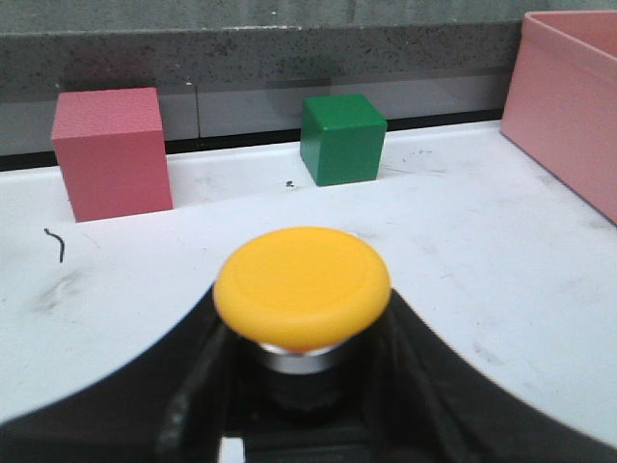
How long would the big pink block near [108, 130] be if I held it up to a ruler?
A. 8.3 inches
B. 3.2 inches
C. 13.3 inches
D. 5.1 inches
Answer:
B
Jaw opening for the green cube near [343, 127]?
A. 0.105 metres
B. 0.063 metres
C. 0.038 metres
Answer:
B
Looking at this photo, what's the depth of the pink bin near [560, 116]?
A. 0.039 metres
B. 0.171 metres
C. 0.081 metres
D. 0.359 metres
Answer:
D
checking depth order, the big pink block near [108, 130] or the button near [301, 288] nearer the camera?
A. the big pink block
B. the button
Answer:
B
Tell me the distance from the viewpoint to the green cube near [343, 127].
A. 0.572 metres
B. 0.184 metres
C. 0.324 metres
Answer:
C
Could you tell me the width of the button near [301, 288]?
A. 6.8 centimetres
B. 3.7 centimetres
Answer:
B
